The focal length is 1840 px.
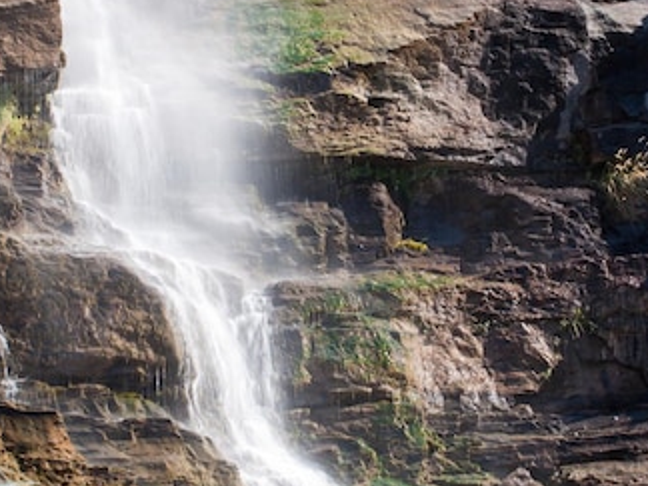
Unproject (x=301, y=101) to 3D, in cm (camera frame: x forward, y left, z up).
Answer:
(2458, 31, 190)

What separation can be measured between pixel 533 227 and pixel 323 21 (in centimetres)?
412

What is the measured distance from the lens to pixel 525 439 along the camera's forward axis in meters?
21.7

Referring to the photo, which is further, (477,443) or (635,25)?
(635,25)

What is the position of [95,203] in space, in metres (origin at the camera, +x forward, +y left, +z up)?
(22.65, 2.81, 0.49)

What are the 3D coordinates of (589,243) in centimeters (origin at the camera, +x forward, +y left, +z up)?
(2420, -348, 0)

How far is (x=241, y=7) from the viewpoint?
1001 inches

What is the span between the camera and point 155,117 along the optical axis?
78.4ft

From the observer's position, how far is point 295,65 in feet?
81.4

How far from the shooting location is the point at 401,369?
22.0 metres

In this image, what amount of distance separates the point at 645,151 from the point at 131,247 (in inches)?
289

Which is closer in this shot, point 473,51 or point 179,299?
point 179,299

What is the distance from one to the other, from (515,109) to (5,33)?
7.11 metres

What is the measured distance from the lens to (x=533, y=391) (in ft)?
73.9

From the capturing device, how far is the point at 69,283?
1980cm

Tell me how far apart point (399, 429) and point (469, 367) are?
158 centimetres

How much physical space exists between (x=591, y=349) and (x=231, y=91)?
19.4 ft

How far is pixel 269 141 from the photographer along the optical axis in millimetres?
24204

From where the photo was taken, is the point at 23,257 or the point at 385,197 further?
the point at 385,197

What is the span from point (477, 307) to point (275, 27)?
16.6 ft

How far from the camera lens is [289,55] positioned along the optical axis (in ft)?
81.8
